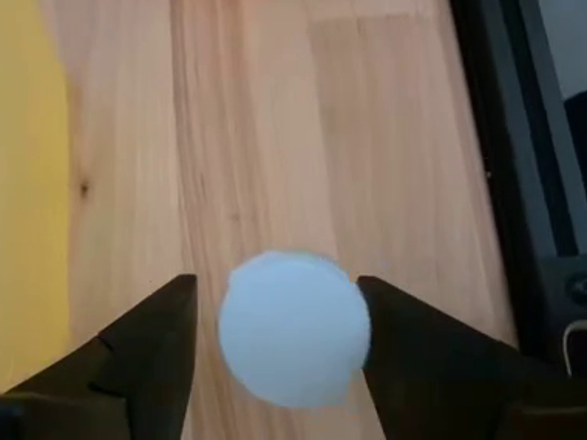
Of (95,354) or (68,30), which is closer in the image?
(95,354)

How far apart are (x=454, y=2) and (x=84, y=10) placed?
131 mm

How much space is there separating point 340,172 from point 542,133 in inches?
2.59

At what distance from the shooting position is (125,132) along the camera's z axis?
0.16m

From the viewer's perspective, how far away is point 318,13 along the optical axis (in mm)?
176

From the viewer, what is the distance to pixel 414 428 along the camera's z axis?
81 millimetres

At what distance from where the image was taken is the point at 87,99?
0.518 ft

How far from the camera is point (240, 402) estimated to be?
14.1cm

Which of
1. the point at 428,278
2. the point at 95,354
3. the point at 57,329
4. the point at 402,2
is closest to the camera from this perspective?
the point at 95,354

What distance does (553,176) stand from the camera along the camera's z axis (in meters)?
0.17

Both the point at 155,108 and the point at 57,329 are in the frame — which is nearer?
the point at 57,329

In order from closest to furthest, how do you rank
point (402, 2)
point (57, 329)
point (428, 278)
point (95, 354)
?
1. point (95, 354)
2. point (57, 329)
3. point (428, 278)
4. point (402, 2)

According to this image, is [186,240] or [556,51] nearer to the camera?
[186,240]

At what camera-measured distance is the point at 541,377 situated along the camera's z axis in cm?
6.7

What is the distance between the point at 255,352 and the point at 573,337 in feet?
0.31

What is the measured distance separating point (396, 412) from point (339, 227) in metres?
0.08

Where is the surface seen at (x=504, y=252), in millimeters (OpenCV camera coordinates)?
(64, 10, 162)

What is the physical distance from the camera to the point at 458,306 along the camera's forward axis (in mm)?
155

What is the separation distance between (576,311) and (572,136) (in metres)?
0.06

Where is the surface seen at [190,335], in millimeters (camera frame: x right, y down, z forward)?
(-20, 23, 96)

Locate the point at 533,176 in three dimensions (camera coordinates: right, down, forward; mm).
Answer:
(73, -13, 164)

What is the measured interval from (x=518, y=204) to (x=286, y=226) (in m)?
0.07

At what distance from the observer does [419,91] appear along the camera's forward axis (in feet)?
0.56
